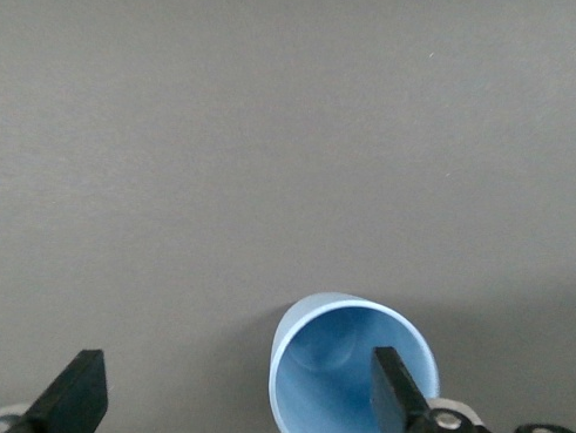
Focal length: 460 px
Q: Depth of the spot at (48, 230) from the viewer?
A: 30.8 cm
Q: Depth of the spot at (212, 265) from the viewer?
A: 31.7 cm
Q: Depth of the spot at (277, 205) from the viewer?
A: 32.2 cm
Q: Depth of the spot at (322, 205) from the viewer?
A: 32.4 cm
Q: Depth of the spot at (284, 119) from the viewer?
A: 32.4 cm
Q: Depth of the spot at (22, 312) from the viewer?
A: 30.5 cm
